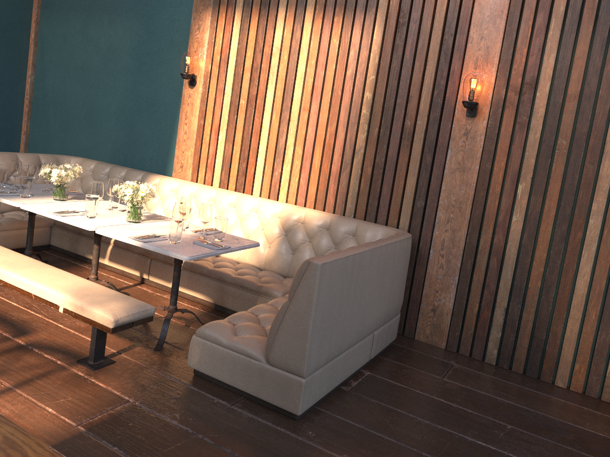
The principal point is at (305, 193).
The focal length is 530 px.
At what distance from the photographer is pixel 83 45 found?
6111mm

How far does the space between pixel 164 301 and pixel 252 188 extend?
1328 millimetres

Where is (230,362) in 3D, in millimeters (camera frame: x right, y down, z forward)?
(-411, 930, 2897)

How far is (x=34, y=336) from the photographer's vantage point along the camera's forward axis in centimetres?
326

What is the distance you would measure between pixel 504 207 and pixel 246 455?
8.18 ft

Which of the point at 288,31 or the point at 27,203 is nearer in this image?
the point at 27,203

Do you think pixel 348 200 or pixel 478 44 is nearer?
pixel 478 44

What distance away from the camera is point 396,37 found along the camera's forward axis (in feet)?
13.8

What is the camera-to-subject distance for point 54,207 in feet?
12.7

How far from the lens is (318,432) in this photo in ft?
8.75

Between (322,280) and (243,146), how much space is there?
8.34 feet

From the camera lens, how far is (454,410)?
312 centimetres

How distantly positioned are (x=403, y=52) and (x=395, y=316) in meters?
2.07

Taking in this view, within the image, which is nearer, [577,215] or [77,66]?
[577,215]

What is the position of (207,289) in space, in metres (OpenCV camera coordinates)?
(-0.78, 0.77, 4.19)

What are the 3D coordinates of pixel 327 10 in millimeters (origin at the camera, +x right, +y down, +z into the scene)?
(191, -1560, 4499)

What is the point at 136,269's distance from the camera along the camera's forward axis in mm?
4570

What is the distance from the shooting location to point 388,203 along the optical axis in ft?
14.0

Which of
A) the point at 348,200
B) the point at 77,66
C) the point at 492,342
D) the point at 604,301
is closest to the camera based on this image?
the point at 604,301

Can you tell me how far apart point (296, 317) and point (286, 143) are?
2346 millimetres

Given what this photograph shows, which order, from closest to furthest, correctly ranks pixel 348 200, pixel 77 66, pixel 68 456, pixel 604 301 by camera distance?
pixel 68 456
pixel 604 301
pixel 348 200
pixel 77 66

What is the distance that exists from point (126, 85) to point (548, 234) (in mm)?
4464

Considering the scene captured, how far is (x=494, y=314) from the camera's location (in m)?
3.89
